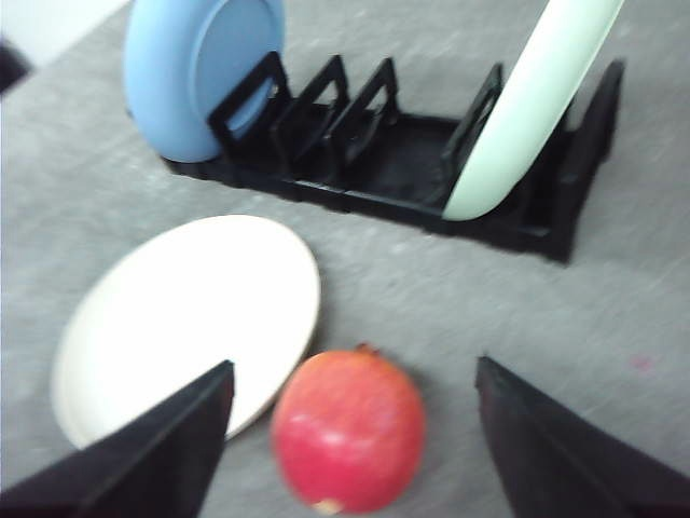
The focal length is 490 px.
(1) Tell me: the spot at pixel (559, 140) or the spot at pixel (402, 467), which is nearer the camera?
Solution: The spot at pixel (402, 467)
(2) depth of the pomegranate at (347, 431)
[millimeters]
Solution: 222 mm
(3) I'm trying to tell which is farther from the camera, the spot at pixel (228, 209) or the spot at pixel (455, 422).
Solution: The spot at pixel (228, 209)
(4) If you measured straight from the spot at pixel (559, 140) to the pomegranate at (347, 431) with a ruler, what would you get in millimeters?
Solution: 267 mm
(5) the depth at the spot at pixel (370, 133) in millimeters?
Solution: 416 mm
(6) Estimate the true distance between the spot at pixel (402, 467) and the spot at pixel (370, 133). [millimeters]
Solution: 276 mm
